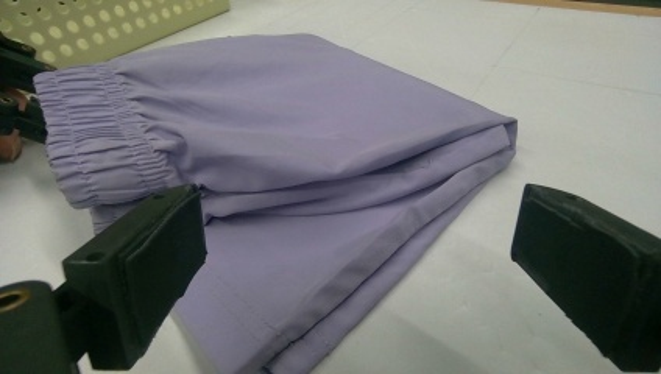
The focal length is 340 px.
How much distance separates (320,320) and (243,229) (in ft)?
0.192

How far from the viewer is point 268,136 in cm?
16.9

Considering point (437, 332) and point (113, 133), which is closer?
point (437, 332)

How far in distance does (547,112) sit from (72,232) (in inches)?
10.94

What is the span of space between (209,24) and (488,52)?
0.983 feet

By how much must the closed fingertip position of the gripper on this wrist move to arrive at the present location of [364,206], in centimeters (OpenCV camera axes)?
(0.7, 0.3, 4.9)

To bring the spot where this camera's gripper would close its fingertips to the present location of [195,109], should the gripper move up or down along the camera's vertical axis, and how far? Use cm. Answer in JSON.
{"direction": "up", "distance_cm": 4.8}

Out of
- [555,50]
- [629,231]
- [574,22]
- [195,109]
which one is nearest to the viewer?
[629,231]

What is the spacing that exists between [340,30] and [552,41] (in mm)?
189

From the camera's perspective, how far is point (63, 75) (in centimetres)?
17.4

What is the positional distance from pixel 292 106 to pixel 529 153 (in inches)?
5.33

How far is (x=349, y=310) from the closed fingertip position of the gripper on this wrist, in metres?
0.044

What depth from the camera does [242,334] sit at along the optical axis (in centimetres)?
12.5

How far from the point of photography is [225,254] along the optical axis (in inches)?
5.95

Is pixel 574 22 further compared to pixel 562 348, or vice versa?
pixel 574 22

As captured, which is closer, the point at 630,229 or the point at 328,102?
the point at 630,229

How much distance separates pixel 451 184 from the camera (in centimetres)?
16.0

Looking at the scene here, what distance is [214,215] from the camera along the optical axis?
0.162m

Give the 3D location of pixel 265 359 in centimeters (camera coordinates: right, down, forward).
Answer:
(-2.2, 6.0, 11.7)

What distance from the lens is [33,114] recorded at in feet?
0.615

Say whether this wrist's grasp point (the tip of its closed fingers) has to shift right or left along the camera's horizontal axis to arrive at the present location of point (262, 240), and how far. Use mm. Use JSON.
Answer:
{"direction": "left", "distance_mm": 39}

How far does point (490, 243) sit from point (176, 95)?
0.567 feet

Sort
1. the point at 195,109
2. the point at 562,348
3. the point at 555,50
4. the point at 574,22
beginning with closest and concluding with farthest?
the point at 562,348 → the point at 195,109 → the point at 555,50 → the point at 574,22

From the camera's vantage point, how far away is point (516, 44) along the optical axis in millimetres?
284

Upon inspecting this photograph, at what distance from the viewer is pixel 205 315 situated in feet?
0.431

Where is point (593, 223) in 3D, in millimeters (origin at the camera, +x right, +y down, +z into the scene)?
(54, 8, 70)

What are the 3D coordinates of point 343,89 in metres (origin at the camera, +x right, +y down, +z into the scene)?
(0.009, -0.061, 0.213)
